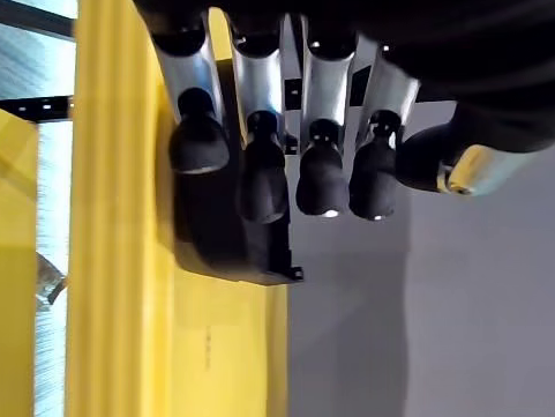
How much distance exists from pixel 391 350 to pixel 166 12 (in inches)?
28.84

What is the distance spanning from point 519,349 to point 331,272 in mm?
377

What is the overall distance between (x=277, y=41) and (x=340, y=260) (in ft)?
2.224

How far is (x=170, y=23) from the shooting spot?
86 mm

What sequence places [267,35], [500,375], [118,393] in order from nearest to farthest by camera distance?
[267,35] → [118,393] → [500,375]

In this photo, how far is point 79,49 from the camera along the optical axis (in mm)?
183

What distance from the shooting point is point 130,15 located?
0.180 metres

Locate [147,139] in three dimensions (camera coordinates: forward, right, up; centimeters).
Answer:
(16.8, -5.7, 3.0)

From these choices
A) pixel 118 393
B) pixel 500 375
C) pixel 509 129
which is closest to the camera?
pixel 509 129

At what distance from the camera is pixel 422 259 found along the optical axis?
0.704 m

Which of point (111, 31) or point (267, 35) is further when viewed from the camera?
point (111, 31)

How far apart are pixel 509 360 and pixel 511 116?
754 mm

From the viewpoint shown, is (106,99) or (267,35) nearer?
(267,35)

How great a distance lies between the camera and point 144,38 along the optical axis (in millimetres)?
176

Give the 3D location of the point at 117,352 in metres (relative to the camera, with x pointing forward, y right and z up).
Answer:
(0.152, -0.069, -0.062)

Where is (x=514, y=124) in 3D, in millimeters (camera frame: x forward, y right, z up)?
(70, 45, 16)

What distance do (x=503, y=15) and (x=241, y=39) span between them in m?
0.066

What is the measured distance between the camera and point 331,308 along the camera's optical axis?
0.729 m

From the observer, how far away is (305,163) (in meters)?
0.121

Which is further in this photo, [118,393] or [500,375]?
[500,375]

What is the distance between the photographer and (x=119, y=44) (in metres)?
0.179

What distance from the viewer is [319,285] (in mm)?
745

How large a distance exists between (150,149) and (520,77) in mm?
147
